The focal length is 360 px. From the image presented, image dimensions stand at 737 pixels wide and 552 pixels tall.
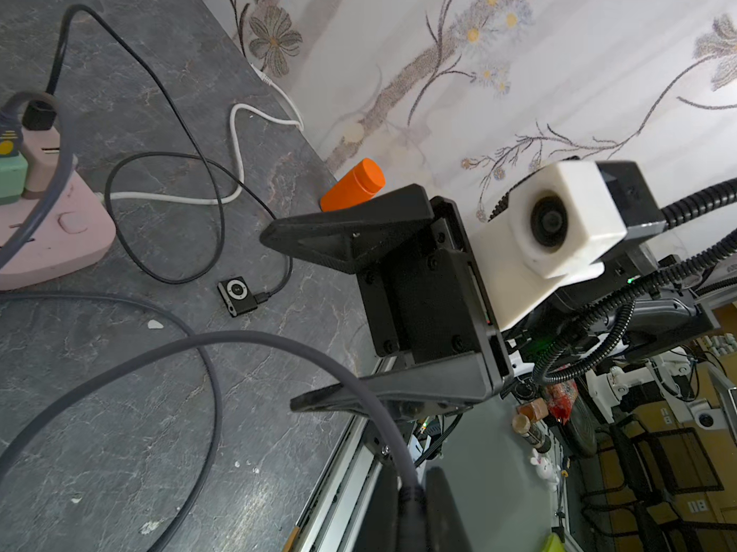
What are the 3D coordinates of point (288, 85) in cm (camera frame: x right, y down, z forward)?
(-15.7, -36.0, 75.6)

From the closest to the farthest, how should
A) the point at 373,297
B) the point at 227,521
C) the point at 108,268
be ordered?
the point at 373,297, the point at 227,521, the point at 108,268

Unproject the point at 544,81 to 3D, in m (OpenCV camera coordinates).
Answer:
(0.301, -0.309, 0.582)

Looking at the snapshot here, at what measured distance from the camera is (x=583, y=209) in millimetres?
115

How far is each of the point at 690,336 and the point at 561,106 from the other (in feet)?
1.327

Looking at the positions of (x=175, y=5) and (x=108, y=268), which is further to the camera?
(x=175, y=5)

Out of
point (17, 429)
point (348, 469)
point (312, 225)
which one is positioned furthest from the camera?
point (348, 469)

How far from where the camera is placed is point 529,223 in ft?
0.446

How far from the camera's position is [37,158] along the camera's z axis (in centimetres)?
28.8

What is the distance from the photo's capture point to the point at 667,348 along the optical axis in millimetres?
394

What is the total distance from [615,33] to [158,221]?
2.225 ft

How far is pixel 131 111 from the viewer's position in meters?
0.460

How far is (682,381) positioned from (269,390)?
85.5 cm

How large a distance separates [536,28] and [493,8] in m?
0.076

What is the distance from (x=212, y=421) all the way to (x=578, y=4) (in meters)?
0.718

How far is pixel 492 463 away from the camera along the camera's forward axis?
2.158ft

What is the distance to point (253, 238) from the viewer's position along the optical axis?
0.501 metres

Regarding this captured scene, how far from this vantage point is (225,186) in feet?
1.672

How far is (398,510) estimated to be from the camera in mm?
75

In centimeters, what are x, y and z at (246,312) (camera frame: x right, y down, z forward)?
(-13.9, 4.1, 44.0)

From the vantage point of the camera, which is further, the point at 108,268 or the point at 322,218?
the point at 108,268

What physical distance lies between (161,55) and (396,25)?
0.370m

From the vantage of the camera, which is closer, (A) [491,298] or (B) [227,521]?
(A) [491,298]
